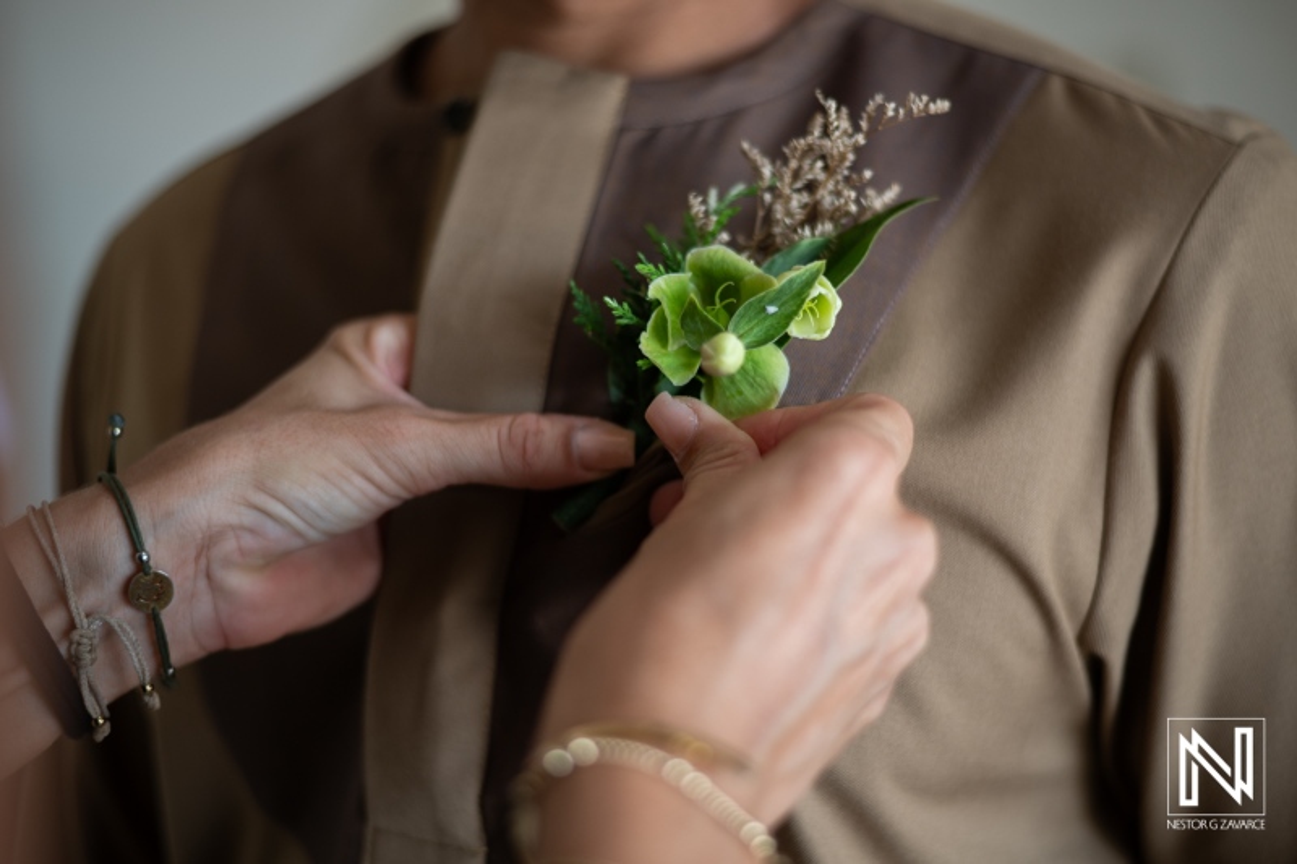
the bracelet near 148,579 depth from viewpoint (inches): 18.8
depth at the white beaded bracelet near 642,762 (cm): 34.9
